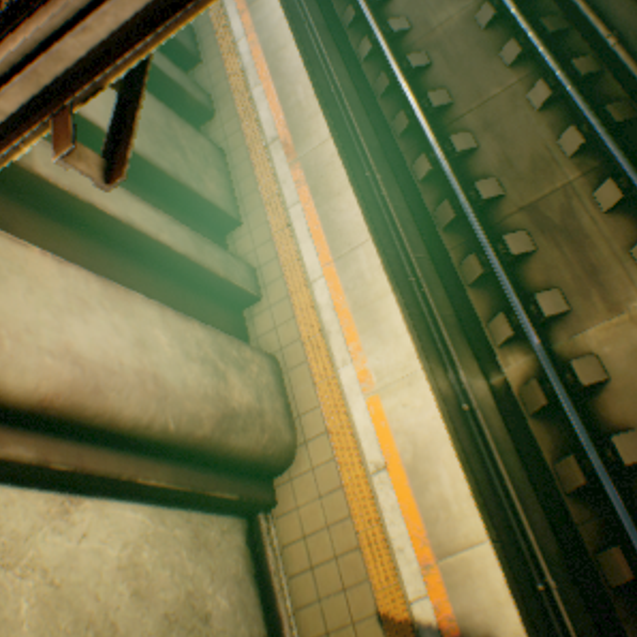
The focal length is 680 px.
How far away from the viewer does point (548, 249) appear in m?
9.17

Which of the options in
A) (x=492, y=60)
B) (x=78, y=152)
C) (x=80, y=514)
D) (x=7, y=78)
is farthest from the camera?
(x=492, y=60)

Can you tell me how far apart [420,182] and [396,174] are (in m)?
0.66

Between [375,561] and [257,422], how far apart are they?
2.00 metres

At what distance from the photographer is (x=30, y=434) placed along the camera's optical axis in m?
6.01

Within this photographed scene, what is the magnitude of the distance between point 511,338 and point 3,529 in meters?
6.24

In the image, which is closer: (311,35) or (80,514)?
(80,514)

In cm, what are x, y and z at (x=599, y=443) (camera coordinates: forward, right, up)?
(805, 322, -138)

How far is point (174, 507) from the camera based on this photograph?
7634mm

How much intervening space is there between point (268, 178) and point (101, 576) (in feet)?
20.5

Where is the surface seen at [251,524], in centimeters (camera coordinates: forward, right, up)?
(866, -82, -244)

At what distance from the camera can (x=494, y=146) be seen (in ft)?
33.1

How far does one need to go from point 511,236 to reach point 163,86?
20.1 ft

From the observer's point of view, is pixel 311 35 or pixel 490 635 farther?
pixel 311 35

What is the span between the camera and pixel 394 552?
7821 millimetres

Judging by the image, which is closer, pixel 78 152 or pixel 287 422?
pixel 78 152

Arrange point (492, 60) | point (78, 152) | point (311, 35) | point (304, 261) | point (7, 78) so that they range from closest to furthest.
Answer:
point (7, 78)
point (78, 152)
point (304, 261)
point (492, 60)
point (311, 35)

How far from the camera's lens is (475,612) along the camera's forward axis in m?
7.22

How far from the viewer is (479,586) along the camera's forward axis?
7260 mm

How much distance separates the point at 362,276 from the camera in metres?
9.15

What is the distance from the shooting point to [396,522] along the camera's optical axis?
25.9 feet

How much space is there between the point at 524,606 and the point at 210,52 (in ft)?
34.1

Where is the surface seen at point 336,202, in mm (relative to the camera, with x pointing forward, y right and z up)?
(9776, 262, 1730)
